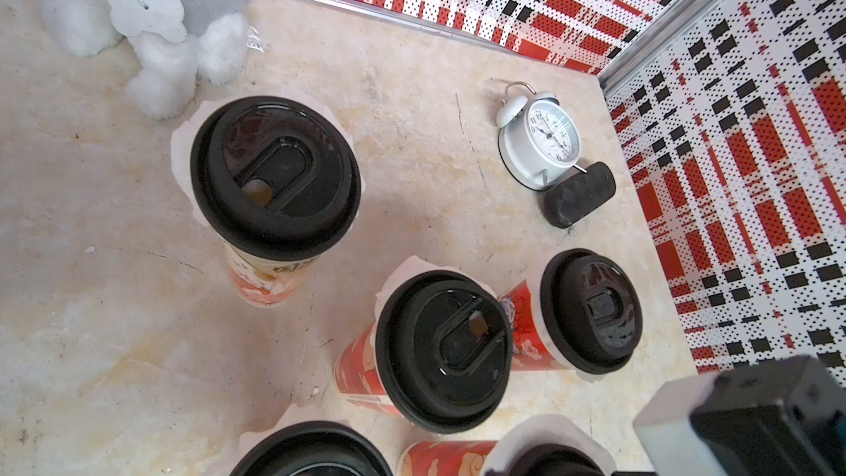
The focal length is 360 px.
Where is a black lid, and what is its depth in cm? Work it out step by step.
Pixel: (273, 160)
Opposite edges: (239, 248), (309, 107)
Size in the image = √((309 - 239)² + (248 - 107)²) = 157 px
True size ≈ 8.2 cm
Depth = focal length × true size / size in the image = 360 × 8.2 / 157 = 18.8 cm
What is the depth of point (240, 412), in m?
0.312
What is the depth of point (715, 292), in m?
0.622
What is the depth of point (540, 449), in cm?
21.2
